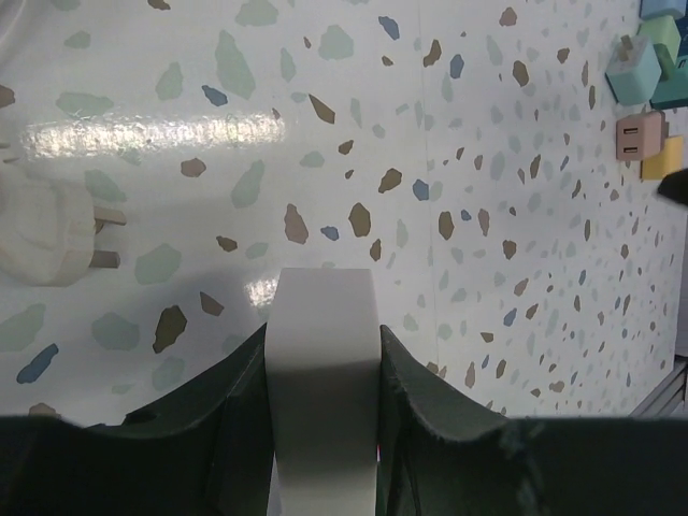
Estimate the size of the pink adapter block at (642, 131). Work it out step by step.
Real size: about 4.2 cm
Endpoints: (642, 114), (642, 159)
Size in the image = 159 - 114 = 45 px
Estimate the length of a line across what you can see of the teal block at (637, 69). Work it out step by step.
Real size: about 4.7 cm
Endpoints: (607, 80), (658, 63)
Size in the image = sqrt((658 - 607)^2 + (80 - 63)^2) = 54 px
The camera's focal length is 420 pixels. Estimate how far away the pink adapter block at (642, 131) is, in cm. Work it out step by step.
Distance from the camera = focal length * real size / size in the image = 420 * 4.2 / 45 = 39.2 cm
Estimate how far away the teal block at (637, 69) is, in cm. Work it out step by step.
Distance from the camera = focal length * real size / size in the image = 420 * 4.7 / 54 = 36.6 cm
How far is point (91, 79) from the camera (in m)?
0.149
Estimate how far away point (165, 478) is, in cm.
5.1
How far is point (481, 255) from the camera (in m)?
0.301
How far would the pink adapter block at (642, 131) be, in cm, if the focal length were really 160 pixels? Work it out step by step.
Distance from the camera = focal length * real size / size in the image = 160 * 4.2 / 45 = 14.9 cm
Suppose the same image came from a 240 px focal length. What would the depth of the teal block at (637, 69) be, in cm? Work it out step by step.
Distance from the camera = focal length * real size / size in the image = 240 * 4.7 / 54 = 20.9 cm
